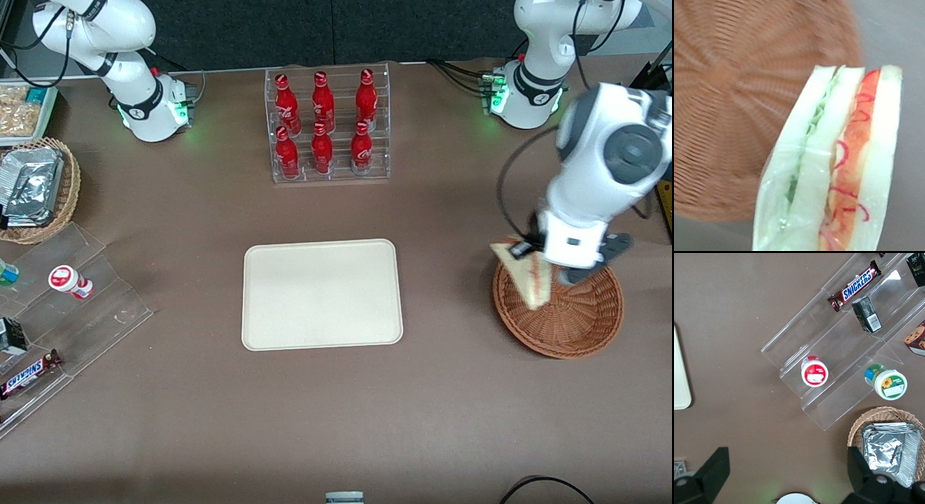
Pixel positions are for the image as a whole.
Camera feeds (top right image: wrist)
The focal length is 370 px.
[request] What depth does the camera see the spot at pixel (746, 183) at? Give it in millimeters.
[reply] Approximately 405 mm.
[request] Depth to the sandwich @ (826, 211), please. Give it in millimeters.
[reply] Approximately 138 mm.
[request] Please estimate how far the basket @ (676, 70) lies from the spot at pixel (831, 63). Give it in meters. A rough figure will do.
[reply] Approximately 0.17 m.
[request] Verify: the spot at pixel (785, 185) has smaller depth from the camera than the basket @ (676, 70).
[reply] Yes.
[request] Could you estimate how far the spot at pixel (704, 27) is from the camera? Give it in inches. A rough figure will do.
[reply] Approximately 16 in.
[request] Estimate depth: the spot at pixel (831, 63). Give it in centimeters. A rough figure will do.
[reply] Approximately 38 cm.
